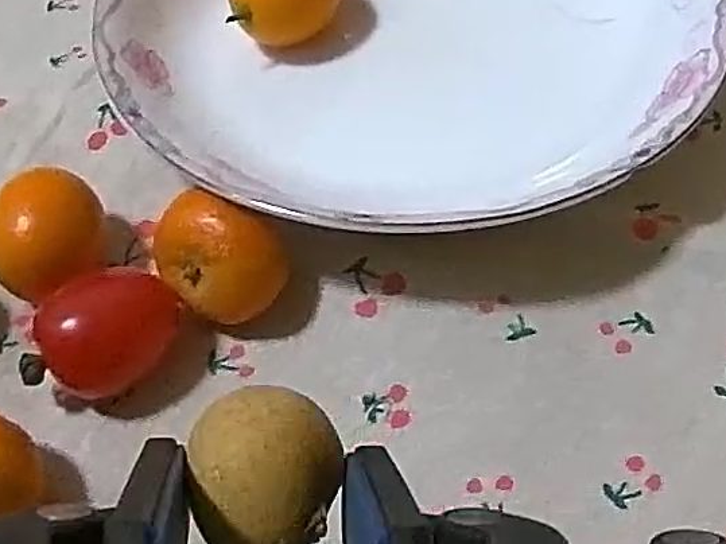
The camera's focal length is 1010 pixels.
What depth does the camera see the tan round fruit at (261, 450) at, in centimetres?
13.7

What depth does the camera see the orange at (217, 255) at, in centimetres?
23.8

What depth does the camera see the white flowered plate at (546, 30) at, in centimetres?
29.4

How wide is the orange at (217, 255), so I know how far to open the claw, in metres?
0.035

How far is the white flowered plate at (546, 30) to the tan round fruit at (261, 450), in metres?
0.202

